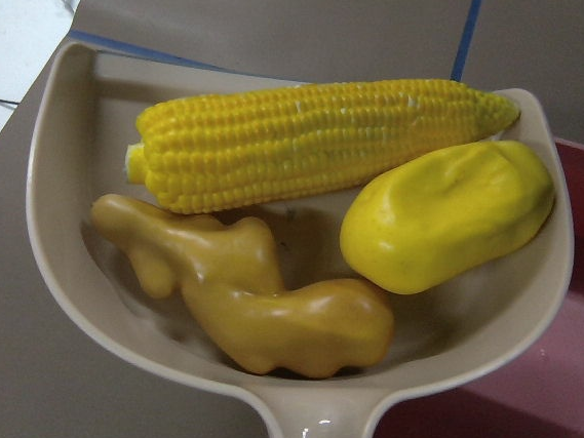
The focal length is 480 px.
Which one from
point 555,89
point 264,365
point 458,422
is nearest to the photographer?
point 264,365

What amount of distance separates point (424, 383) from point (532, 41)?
1.449ft

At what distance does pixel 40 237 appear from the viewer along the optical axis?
16.6 centimetres

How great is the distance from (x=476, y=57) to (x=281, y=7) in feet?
0.67

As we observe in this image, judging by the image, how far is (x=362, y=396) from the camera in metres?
0.14

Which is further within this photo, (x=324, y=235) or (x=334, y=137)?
(x=324, y=235)

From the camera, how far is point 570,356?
1.170 ft

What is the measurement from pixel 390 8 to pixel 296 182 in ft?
1.28

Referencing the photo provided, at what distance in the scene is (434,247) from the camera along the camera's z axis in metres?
0.17

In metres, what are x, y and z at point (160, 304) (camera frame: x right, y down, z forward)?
(-0.051, 0.033, 0.186)

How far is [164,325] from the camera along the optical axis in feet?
0.60

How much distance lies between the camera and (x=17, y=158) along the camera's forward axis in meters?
0.45

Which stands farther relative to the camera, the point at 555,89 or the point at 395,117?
the point at 555,89

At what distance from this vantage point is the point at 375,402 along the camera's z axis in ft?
0.45

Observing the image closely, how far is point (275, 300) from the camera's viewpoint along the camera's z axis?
163 mm

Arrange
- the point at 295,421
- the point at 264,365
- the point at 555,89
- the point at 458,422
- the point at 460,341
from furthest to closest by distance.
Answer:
1. the point at 555,89
2. the point at 458,422
3. the point at 460,341
4. the point at 264,365
5. the point at 295,421

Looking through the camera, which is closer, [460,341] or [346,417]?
[346,417]

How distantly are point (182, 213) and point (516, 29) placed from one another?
44.5cm

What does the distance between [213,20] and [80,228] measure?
0.38 metres

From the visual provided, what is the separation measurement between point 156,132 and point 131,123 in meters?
0.06

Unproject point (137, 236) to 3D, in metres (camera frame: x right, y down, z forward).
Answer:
(-0.057, 0.006, 0.174)

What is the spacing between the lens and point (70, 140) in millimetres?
205

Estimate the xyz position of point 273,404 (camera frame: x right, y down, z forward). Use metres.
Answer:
(-0.005, 0.053, 0.134)
